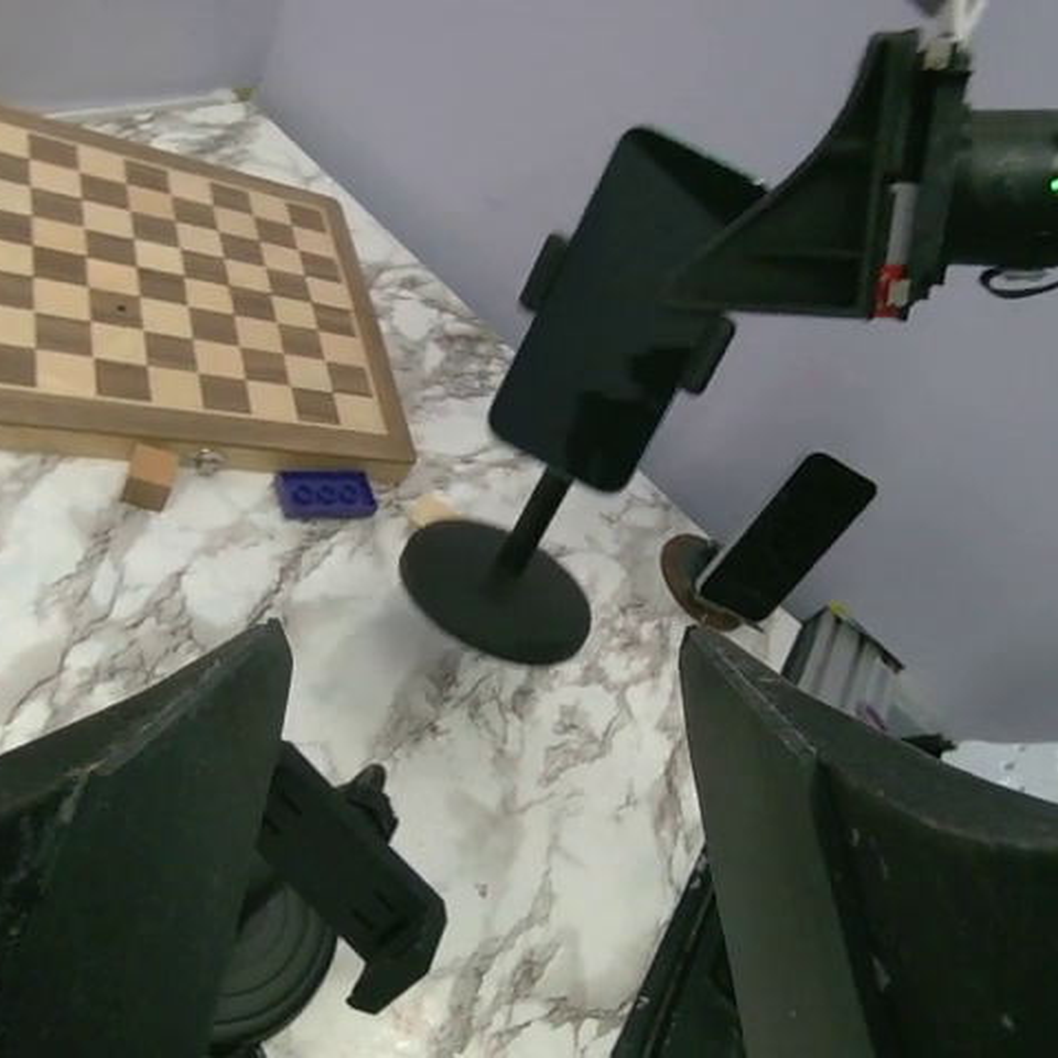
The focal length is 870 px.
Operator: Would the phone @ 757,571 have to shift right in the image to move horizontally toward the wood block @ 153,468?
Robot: no
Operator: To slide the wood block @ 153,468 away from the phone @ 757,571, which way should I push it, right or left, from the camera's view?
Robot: left
